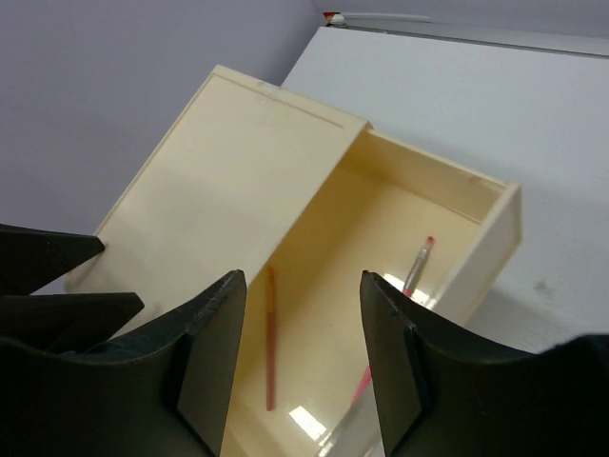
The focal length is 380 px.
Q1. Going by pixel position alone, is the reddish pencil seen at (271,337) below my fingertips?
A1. yes

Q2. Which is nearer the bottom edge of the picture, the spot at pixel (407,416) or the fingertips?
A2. the spot at pixel (407,416)

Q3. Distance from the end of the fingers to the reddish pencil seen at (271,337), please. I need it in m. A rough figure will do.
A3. 0.14 m

